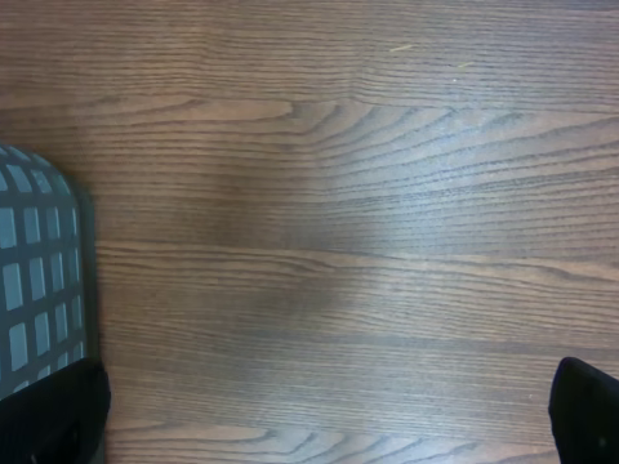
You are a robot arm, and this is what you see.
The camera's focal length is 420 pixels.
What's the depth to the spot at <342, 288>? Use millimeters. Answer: Estimated at 363 millimeters.
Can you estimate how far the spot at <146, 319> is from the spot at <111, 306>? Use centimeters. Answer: roughly 3.4 centimeters
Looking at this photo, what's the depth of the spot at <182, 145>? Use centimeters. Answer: I'd say 36.4 centimeters.
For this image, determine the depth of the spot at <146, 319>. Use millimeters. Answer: Somewhere near 379 millimeters.
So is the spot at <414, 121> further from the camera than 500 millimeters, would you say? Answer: No
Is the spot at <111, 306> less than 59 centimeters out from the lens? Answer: Yes
